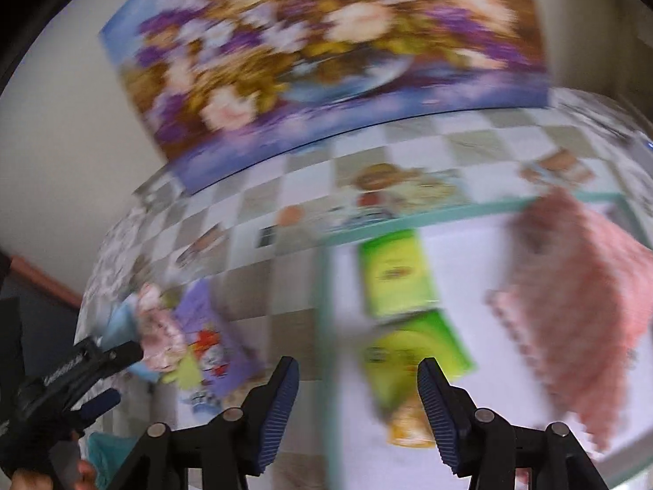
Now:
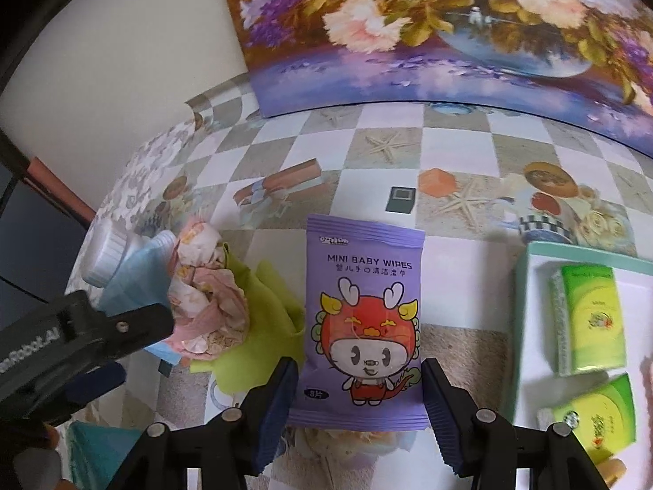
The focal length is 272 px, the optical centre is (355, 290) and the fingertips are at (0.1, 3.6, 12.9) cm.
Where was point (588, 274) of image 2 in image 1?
[381, 242]
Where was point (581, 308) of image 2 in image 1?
[373, 270]
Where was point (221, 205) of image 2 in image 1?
[169, 271]
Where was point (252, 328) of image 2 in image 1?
[189, 343]
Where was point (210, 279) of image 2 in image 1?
[158, 316]
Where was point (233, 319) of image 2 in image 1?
[176, 338]
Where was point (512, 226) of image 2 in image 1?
[337, 228]
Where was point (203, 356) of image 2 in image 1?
[167, 368]
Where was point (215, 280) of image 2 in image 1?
[162, 316]
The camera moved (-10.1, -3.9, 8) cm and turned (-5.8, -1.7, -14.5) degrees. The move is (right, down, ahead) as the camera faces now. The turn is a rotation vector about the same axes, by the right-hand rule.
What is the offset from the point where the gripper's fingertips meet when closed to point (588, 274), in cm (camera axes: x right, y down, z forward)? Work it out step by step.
Match in image 1: (381, 242)
Lens distortion: too large to triangulate
Depth by eye ≈ 11.7 cm
Right of the camera ≈ 13.9 cm
Down from the camera ≈ -0.9 cm
Offset = (right, down, depth) - fingertips = (13.9, -0.9, 11.7) - (0.1, 3.6, 12.9) = (13.8, -4.5, -1.2) cm
Between the fingers? no
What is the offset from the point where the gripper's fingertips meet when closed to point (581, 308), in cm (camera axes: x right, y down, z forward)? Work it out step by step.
Match in image 1: (373, 270)
Lens distortion: too large to triangulate
Depth by eye ≈ 11.3 cm
Right of the camera ≈ 12.7 cm
Down from the camera ≈ 1.0 cm
Offset = (right, down, depth) - fingertips = (12.7, 1.0, 11.3) - (0.1, 3.6, 12.9) = (12.6, -2.6, -1.6) cm
Between the fingers? no
